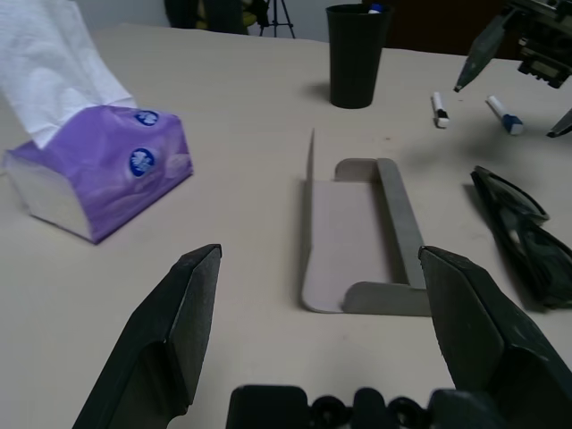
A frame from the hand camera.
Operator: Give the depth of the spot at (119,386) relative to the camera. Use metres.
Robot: 0.064 m
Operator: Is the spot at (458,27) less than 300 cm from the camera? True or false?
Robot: true
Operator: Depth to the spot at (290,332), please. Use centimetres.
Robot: 20.9 cm
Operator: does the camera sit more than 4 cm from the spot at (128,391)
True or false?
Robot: true
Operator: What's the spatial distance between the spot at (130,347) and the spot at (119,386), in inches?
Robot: 0.4 in
